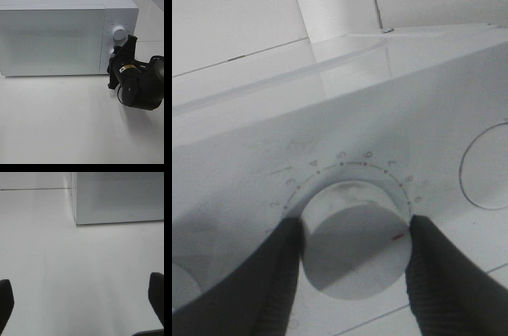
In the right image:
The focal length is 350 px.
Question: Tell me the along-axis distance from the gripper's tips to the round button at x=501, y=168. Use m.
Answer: 0.022 m

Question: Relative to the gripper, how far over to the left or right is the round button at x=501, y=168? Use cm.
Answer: right: 5.8 cm

